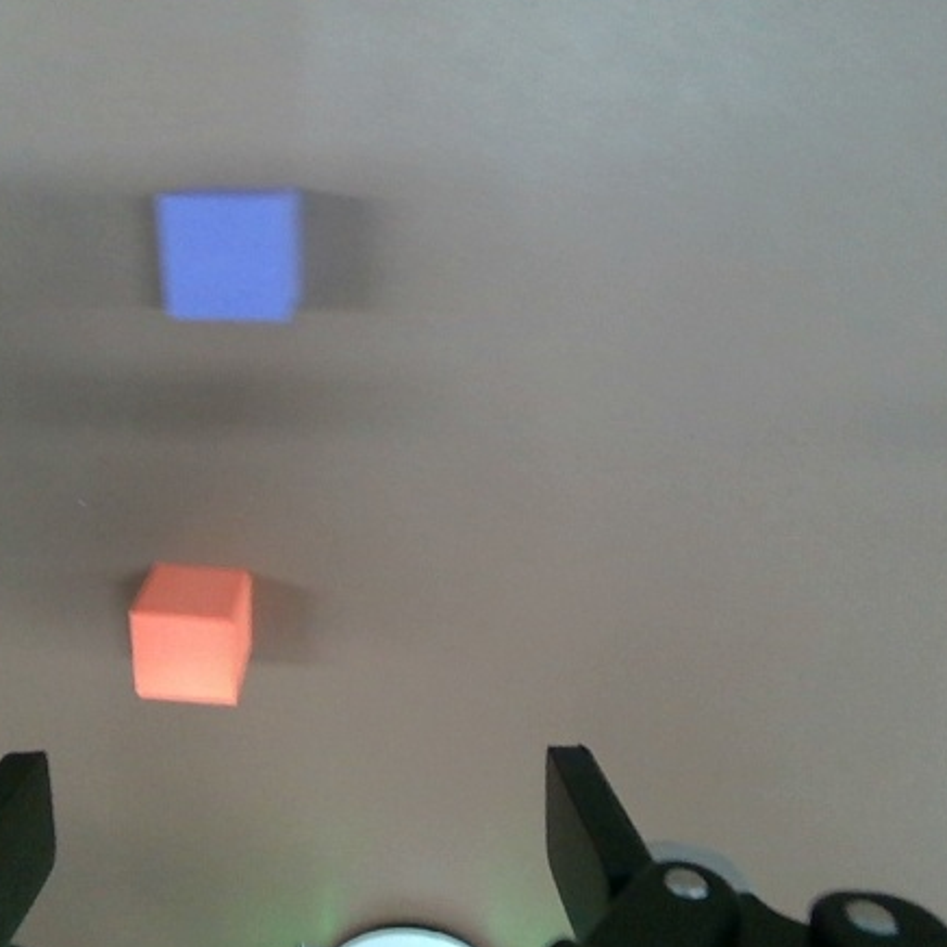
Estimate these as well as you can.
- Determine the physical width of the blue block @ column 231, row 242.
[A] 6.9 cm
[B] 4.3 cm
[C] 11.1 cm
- [A] 6.9 cm
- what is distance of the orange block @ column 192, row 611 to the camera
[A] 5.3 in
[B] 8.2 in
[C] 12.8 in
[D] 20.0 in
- [D] 20.0 in
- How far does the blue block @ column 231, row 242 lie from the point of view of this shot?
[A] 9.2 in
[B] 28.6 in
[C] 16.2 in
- [C] 16.2 in
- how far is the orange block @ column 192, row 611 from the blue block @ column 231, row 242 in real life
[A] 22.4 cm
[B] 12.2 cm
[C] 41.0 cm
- [A] 22.4 cm
